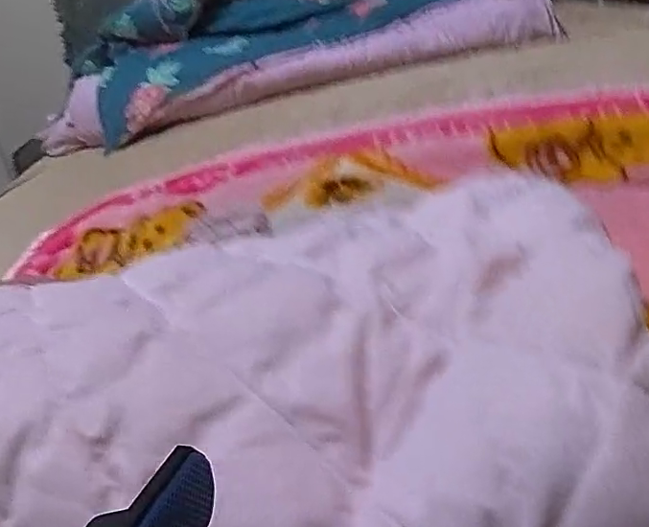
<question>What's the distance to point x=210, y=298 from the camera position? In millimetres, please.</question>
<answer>319</answer>
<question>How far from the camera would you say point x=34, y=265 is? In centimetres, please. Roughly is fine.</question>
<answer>78</answer>
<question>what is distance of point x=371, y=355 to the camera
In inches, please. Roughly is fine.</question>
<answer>10</answer>
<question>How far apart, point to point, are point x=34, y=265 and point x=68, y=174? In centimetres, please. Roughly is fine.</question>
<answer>79</answer>
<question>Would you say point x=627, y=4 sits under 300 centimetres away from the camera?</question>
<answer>Yes.</answer>
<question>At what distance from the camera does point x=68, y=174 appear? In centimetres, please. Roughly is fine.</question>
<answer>148</answer>
